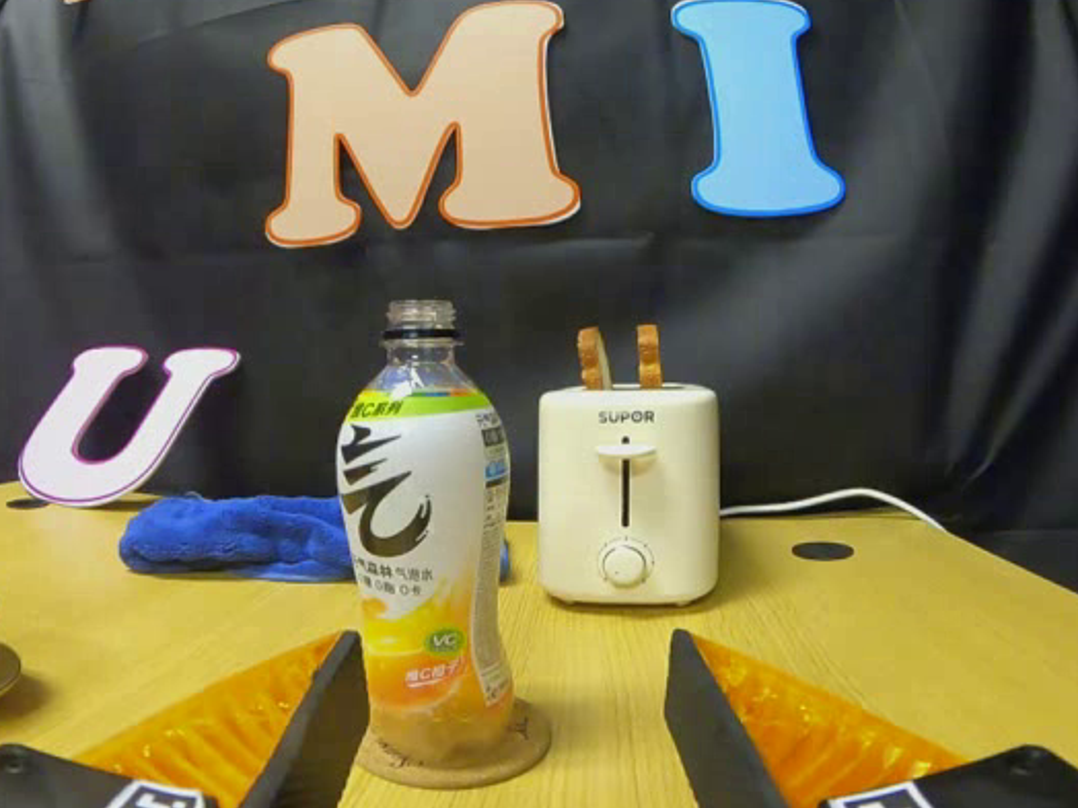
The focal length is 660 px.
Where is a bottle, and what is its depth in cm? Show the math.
Location: (418, 457)
Edge pixels: (347, 534), (504, 532)
Size in the image = √((504 - 347)² + (534 - 532)²) = 157 px
Actual size ≈ 5.6 cm
Depth = focal length × actual size / size in the image = 660 × 5.6 / 157 = 23.5 cm
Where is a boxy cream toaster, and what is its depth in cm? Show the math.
Location: (628, 432)
Edge pixels: (537, 465), (716, 465)
Size in the image = 716 - 537 = 179 px
Actual size ≈ 12.3 cm
Depth = focal length × actual size / size in the image = 660 × 12.3 / 179 = 45.4 cm
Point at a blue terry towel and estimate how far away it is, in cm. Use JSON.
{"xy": [245, 535], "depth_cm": 47.1}
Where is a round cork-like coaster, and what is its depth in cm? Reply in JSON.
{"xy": [519, 751], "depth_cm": 24.3}
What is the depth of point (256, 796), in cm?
7.3
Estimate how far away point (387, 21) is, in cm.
76.1
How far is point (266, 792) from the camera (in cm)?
7.5
